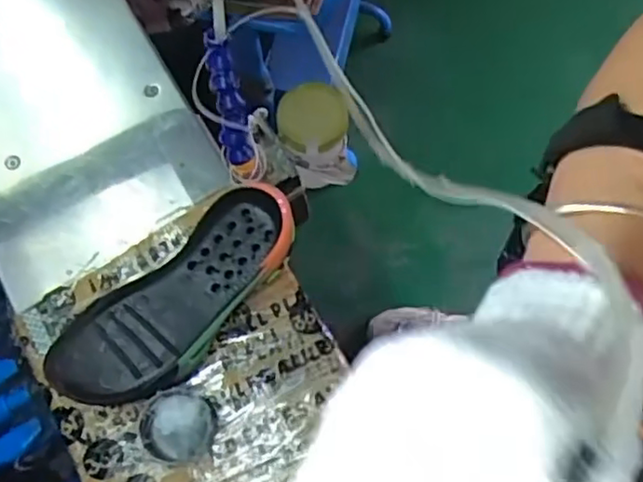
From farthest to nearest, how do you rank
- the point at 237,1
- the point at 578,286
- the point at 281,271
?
1. the point at 237,1
2. the point at 281,271
3. the point at 578,286

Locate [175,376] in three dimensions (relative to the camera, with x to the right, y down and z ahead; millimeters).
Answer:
(-124, 115, 560)

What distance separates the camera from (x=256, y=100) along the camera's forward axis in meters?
1.27

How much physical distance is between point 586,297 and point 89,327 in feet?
1.52

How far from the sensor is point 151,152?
0.66m

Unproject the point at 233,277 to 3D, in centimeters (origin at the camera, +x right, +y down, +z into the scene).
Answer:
(-7.9, 3.3, 59.1)

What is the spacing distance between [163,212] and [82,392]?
185mm

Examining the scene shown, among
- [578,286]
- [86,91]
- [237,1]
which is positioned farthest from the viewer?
[86,91]

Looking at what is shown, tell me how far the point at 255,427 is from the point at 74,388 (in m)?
0.16

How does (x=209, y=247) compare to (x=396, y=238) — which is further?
(x=396, y=238)

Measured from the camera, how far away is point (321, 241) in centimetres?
141.3

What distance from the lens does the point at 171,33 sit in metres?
1.07

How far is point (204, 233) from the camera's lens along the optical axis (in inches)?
23.87

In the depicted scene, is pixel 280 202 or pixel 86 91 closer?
pixel 280 202

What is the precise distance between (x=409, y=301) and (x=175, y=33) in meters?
0.75

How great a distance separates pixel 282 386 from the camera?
579mm

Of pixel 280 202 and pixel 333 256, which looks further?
pixel 333 256

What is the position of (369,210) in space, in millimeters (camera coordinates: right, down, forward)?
(100, -63, 1369)

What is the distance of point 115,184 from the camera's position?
0.65m

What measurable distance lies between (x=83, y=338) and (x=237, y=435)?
15.8cm

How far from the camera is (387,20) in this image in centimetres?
153.0

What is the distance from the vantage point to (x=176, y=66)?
3.675ft

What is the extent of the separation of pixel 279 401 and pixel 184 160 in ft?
0.83
